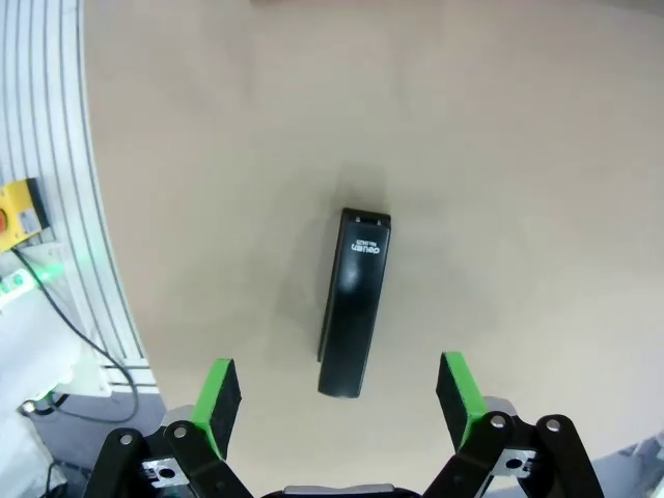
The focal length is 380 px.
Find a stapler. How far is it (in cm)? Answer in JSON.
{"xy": [355, 316], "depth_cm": 22.3}
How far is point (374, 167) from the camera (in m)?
0.239
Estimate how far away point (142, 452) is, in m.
0.086
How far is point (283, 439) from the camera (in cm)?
31.4
